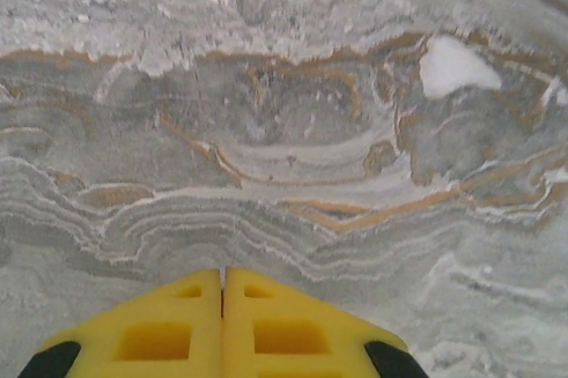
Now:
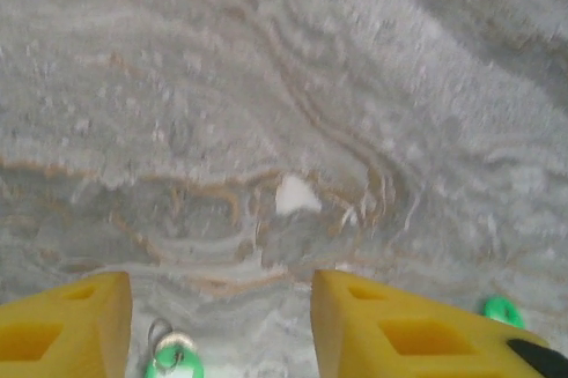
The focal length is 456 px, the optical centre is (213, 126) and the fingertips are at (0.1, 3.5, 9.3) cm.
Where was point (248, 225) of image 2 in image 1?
[380, 118]
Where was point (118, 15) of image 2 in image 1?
out of view
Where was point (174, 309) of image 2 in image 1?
[272, 257]
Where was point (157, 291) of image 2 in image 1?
[242, 231]
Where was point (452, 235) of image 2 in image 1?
out of view
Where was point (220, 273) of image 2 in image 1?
[343, 195]
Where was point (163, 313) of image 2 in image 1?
[256, 265]
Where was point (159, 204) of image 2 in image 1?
[230, 94]
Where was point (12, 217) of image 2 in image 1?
[11, 129]
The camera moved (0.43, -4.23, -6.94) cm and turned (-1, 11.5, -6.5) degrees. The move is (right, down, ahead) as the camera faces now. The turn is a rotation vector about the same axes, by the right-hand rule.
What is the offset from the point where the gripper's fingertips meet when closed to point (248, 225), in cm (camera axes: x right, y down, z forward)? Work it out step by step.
Same point in image 1: (380, 118)
Lens distortion: small
With the camera's turn undone = (380, 118) rotated by (1, -11.5, 6.5) degrees = (283, 124)
Parallax in y = 124 − 225 = -101 px
Pixels from centre = 124 − 126 = -2 px
Depth = (focal length × move down − pixels from centre × move ahead) ÷ parallax = (456 × (-4.23) − (-2) × (-6.94)) ÷ (-101) = (-1928.88 − 13.88) ÷ (-101) = -1942.76 ÷ (-101) = 19.2 cm
Right of the camera = (x − centre x) × depth ÷ focal length = (248 − 213) × 19.2 ÷ 456 = 1.5 cm
Down from the camera = (y − centre y) × depth ÷ focal length = (225 − 126) × 19.2 ÷ 456 = 4.2 cm
Offset = (right, down, depth) − fingertips = (1.5, 4.2, 19.2) − (0.1, 3.5, 9.3) = (1.4, 0.7, 9.9) cm
Between the fingers? no
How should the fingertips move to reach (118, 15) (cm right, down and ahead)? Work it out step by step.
Same point in image 1: out of view, so can't triangulate
Depth ≈ 20.3 cm
Right of the camera = (x − centre x) × depth ÷ focal length = (118 − 213) × 20.3 ÷ 456 = -4.2 cm
Down from the camera = (y − centre y) × depth ÷ focal length = (15 − 126) × 20.3 ÷ 456 = -4.9 cm
Offset = (right, down, depth) − fingertips = (-4.2, -4.9, 20.3) − (0.1, 3.5, 9.3) = (-4.3, -8.4, 11.0) cm
Between the fingers? no
